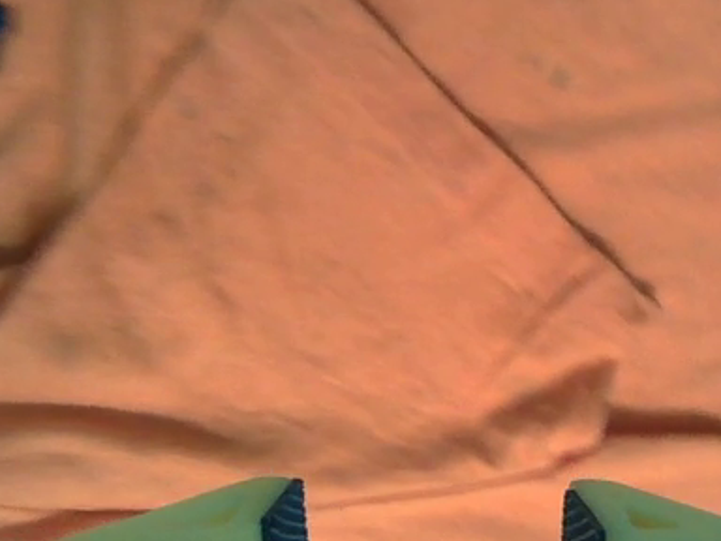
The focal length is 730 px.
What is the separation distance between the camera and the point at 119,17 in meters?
0.180

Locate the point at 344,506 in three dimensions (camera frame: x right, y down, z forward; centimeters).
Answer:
(-0.5, 7.6, 23.9)

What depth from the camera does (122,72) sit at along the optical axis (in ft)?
0.604

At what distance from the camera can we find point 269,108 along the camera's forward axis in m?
0.194

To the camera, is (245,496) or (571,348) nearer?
(245,496)

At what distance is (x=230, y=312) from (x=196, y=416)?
33mm

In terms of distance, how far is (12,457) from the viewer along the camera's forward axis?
0.685ft

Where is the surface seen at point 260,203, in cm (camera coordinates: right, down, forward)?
(-2.7, -1.8, 20.2)

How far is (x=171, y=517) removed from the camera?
0.080 meters

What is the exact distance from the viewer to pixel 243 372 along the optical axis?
217 millimetres

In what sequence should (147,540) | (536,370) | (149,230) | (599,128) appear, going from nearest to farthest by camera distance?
1. (147,540)
2. (149,230)
3. (599,128)
4. (536,370)

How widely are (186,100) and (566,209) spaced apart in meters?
0.117

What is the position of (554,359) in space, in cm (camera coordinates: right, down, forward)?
(6.5, 3.0, 24.1)

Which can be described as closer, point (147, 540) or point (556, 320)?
point (147, 540)

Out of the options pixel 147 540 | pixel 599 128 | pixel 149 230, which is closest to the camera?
pixel 147 540

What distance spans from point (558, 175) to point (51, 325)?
0.150 m

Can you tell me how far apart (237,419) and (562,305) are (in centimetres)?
10.8

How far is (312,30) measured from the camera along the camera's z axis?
0.191m

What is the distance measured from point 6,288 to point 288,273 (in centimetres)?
7.2

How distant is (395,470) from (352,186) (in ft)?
0.314

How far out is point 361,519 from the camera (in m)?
0.243

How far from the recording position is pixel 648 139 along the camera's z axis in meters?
0.223

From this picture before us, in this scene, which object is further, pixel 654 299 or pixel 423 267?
pixel 654 299
